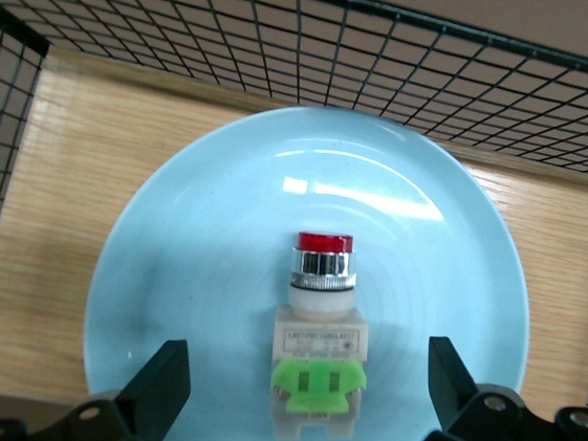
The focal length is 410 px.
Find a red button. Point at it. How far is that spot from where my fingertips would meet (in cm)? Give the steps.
Where the fingertips would meet: at (311, 347), depth ≈ 16.4 cm
Red button: at (318, 242), depth ≈ 16.9 cm
Forward = object depth - fingertip depth = 16.9 - 16.4 = 0.5 cm
Right of the fingertips ≈ 0.3 cm
Down from the fingertips ≈ -4.2 cm
Straight-line distance = √(forward² + right² + down²) = √(0.5² + 0.3² + (-4.2)²) = 4.2 cm
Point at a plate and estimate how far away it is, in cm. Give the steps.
Pixel: (192, 267)
Edges: (94, 273), (522, 273)
Span in pixels = 522 - 94 = 428 px
Real span ≈ 18.5 cm
Distance = focal length · real span / span in pixels = 410 · 18.5 / 428 = 17.7 cm
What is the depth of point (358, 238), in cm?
19.1
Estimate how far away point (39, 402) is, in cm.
17.6
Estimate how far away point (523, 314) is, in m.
0.187
